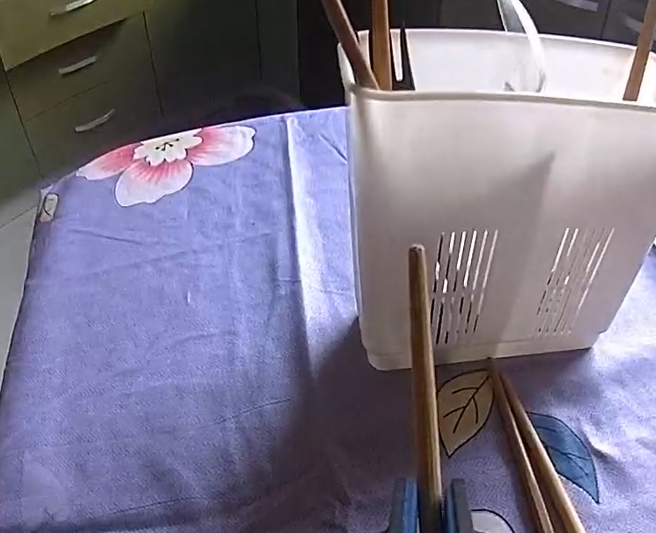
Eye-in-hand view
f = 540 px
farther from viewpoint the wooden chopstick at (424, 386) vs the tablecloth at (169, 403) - The tablecloth.
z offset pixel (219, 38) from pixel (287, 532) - 154.0 cm.
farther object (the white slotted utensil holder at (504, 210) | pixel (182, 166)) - Pixel (182, 166).
